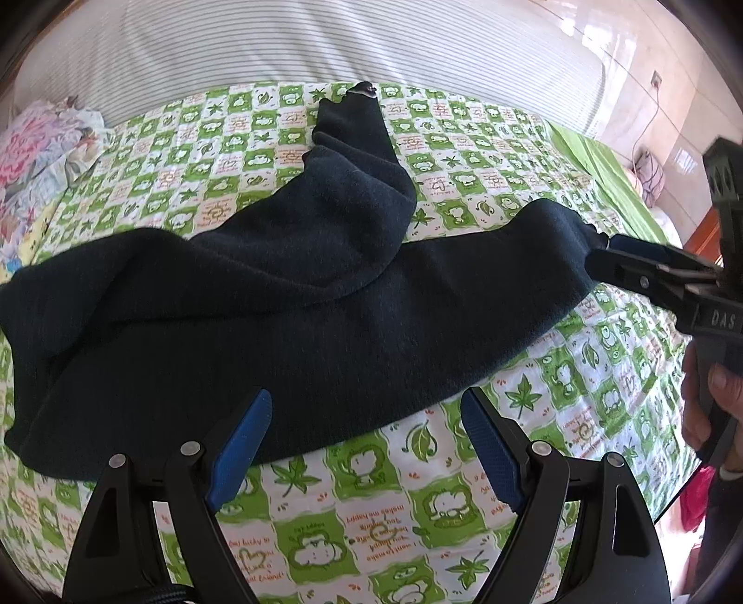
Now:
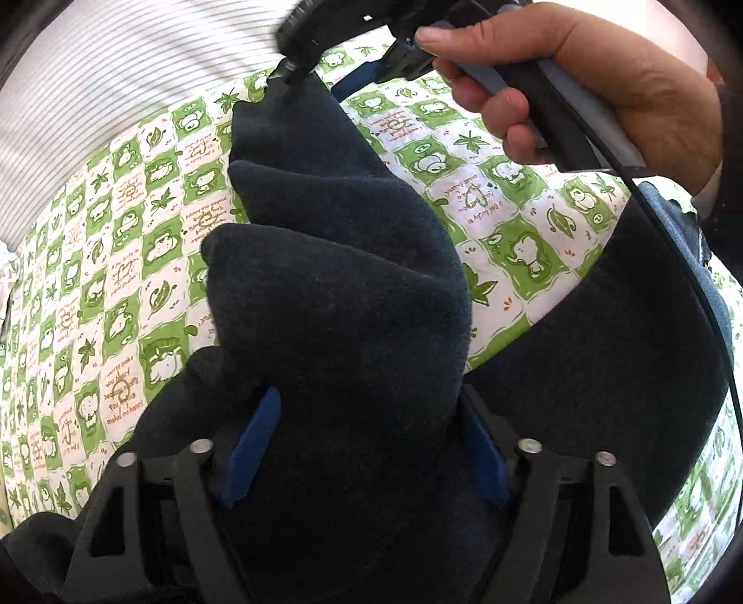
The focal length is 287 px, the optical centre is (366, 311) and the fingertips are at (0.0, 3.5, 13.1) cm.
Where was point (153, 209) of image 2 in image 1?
[256, 139]
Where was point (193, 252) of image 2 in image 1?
[281, 168]
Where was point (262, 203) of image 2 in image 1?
[330, 155]
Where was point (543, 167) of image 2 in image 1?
[489, 183]
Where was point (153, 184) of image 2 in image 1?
[257, 126]
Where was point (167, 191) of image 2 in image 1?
[267, 133]
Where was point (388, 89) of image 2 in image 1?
[417, 120]
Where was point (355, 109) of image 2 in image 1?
[393, 127]
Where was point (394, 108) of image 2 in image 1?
[415, 133]
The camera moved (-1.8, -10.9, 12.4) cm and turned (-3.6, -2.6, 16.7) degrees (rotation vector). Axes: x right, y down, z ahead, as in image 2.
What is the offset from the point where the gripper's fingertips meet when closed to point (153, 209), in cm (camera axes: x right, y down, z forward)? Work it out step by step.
Match in image 1: (256, 139)
Lens distortion: too large to triangulate
Depth by eye ~ 16.9 cm
Right of the camera ~ -16.8 cm
Down from the camera ~ -8.0 cm
From the fingertips = (right, down, depth) - fingertips = (-16.8, -8.0, 16.9) - (0.0, 3.5, 13.1) = (-16.8, -11.5, 3.8) cm
Between the fingers? no
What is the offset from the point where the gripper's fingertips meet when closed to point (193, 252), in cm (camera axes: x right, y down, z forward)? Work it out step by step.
Match in image 1: (281, 168)
Lens distortion: too large to triangulate
Depth by eye ~ 15.6 cm
Right of the camera ~ -11.0 cm
Down from the camera ~ -3.7 cm
From the fingertips = (right, down, depth) - fingertips = (-11.0, -3.7, 15.6) - (0.0, 3.5, 13.1) = (-11.0, -7.2, 2.5) cm
Between the fingers? no
